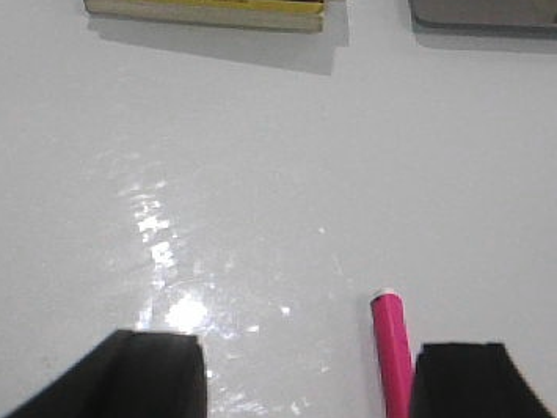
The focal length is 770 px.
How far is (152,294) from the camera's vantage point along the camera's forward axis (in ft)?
1.256

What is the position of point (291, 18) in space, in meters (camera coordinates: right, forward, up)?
(0.008, 0.500, 0.124)

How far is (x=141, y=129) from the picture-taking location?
17.68 inches

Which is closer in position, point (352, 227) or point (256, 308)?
point (256, 308)

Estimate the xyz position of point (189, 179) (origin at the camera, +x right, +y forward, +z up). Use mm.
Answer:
(-49, 428, 16)

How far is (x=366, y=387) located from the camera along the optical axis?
35.9cm

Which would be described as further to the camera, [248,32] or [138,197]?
[248,32]

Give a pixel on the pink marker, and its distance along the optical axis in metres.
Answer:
(393,398), 0.346 metres

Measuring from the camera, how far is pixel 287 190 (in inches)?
16.84

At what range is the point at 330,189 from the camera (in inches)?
16.93

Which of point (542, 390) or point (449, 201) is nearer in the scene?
point (542, 390)

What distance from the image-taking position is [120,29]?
501 mm

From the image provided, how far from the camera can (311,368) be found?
36.3 cm

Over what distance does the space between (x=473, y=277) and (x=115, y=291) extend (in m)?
0.183

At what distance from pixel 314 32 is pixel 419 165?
0.415 feet

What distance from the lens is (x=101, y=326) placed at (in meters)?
0.371

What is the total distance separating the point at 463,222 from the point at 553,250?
50 millimetres

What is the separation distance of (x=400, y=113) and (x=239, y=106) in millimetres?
99
